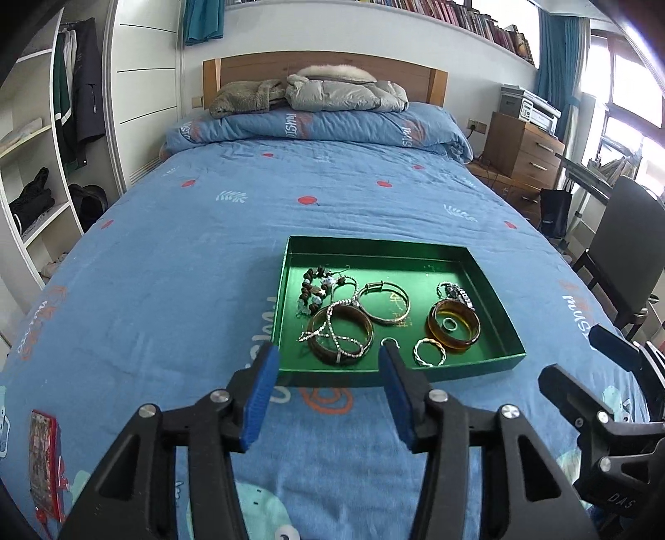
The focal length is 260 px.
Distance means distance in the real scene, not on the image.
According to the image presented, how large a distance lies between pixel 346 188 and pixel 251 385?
0.598 meters

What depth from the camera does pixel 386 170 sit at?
75.9cm

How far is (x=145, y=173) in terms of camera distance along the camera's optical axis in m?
1.079

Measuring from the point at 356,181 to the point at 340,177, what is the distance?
49 mm

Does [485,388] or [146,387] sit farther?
[485,388]

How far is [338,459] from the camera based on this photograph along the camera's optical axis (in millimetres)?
188

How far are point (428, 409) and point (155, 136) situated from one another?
68.12 inches

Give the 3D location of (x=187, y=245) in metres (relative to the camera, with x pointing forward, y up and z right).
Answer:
(0.400, 0.061, -0.250)

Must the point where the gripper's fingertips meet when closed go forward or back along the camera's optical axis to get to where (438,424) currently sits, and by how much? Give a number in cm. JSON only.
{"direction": "back", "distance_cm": 6.5}

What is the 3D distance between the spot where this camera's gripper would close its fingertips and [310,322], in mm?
158

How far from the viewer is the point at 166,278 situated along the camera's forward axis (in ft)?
1.106

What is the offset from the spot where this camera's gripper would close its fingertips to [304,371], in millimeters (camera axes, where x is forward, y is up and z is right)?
(86, -47, -22)

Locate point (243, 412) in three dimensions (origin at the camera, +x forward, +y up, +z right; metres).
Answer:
(0.070, -0.042, -0.027)

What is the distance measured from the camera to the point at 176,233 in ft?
1.413

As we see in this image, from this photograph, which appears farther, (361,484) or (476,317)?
(476,317)

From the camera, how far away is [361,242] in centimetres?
38.3

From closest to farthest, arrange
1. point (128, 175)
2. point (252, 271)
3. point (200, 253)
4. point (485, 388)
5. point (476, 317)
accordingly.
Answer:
point (485, 388), point (476, 317), point (252, 271), point (200, 253), point (128, 175)

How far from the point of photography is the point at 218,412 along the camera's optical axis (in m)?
0.067

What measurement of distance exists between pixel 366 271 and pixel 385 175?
0.482 meters

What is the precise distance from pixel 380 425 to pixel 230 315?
8.34 inches

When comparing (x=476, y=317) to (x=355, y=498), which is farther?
(x=476, y=317)

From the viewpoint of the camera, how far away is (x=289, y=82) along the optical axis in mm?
934

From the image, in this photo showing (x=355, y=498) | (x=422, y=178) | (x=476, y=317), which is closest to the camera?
(x=355, y=498)

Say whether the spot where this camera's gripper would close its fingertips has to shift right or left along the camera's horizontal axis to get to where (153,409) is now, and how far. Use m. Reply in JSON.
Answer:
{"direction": "left", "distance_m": 0.059}

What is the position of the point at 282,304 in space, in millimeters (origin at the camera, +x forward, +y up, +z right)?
(296, -29, -56)

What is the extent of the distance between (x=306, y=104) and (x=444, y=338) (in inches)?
43.43

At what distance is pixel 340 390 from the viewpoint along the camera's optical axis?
236 mm
